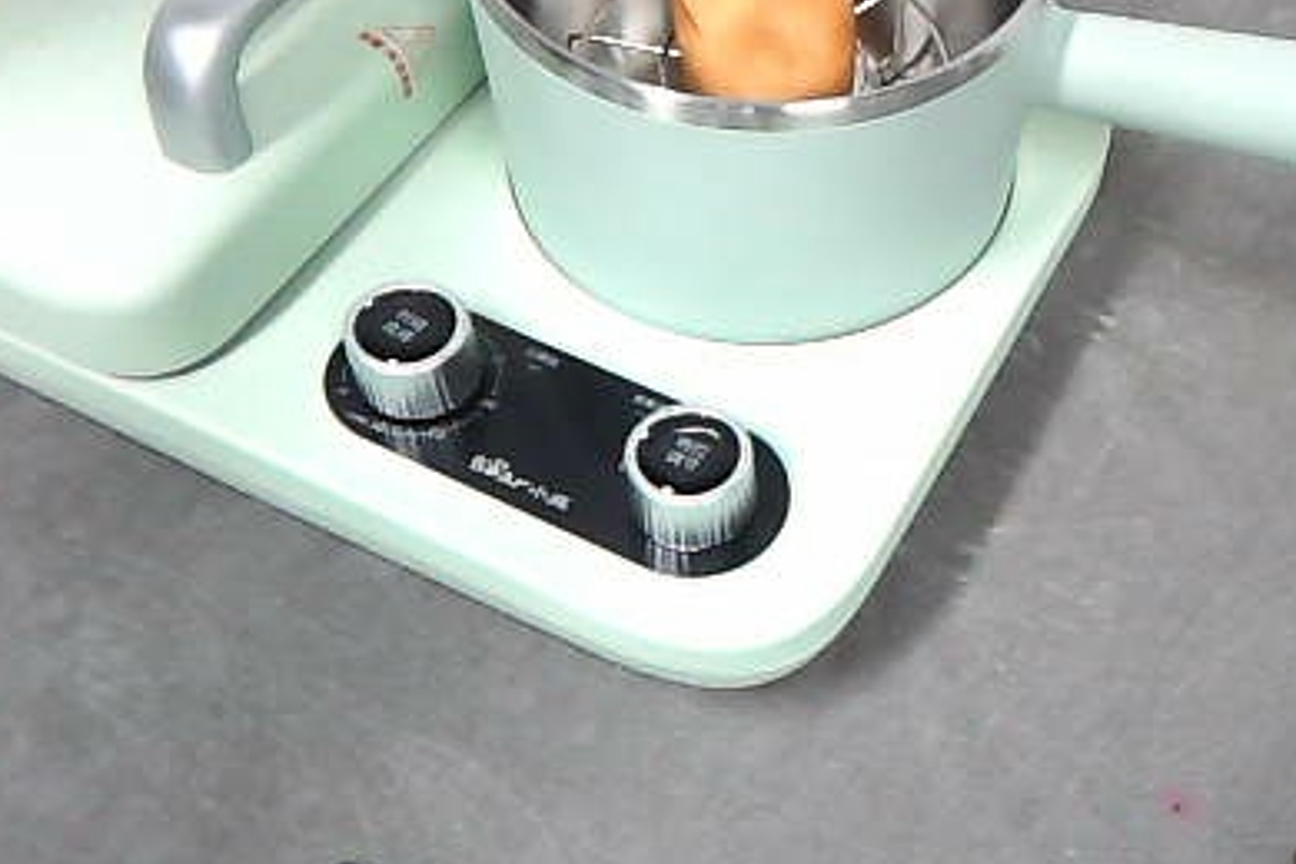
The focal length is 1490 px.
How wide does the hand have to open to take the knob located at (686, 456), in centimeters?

Around 3.2 centimeters.

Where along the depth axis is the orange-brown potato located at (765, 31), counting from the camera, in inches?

Around 15.4 inches.

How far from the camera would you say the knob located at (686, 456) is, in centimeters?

Around 38.0 centimeters.

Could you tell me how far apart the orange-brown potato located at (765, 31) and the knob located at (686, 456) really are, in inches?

Around 4.5 inches.

